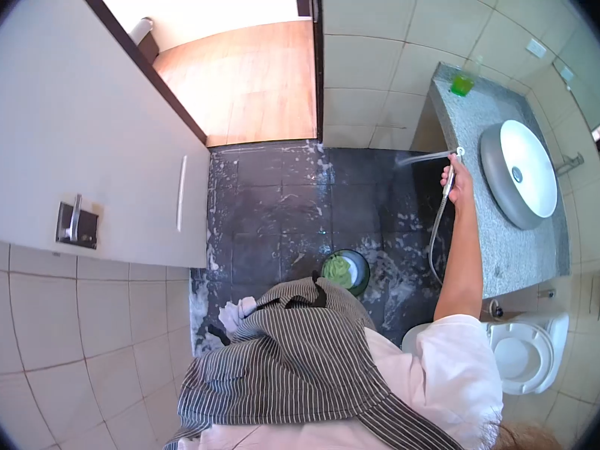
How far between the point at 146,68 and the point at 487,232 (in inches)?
61.89

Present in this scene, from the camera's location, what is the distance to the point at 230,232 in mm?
1393

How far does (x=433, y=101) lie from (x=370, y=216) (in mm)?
771

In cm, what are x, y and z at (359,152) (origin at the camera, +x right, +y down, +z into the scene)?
(39.3, -47.8, 145.1)

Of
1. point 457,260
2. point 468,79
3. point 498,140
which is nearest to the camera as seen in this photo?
point 457,260

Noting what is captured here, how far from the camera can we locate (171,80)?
1.868 metres

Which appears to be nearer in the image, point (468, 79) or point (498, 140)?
point (498, 140)

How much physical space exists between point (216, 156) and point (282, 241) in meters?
0.803

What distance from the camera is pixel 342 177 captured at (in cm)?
141.4

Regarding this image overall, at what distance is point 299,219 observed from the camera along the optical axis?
54.45 inches

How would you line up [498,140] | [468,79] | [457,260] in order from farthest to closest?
[468,79], [498,140], [457,260]

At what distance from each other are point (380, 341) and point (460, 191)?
394 millimetres

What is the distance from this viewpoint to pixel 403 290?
1.287m

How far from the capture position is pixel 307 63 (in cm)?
167.1

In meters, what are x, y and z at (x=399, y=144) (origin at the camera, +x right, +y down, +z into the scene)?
(0.641, -0.516, 1.331)

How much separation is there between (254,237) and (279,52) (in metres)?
1.752

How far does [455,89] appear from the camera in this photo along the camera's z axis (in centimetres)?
71.1

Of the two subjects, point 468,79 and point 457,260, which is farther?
point 468,79

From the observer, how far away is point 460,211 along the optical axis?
417 millimetres

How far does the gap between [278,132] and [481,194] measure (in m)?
1.284

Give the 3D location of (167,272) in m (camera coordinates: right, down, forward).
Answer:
(-0.738, 0.265, 1.123)

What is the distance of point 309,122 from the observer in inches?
59.90
